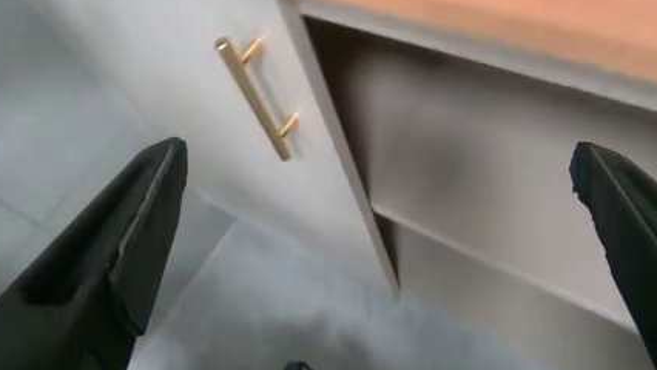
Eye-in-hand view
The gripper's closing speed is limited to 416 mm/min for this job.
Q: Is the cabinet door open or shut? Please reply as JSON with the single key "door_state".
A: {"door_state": "open"}
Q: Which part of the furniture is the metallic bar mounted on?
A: The cabinet door
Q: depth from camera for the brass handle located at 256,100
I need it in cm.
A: 42.8
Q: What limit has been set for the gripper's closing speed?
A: The gripper's closing speed is limited to 416 mm/min.
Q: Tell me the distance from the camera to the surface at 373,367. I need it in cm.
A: 90.4
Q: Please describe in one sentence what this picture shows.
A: A slightly blurred view past two dark gripper fingers shows a pale cabinet with a gold-coloured bar on its door, a wood-toned top and a grey floor.
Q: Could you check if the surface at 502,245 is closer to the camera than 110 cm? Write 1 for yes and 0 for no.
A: 1
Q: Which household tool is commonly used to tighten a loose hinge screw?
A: A screwdriver
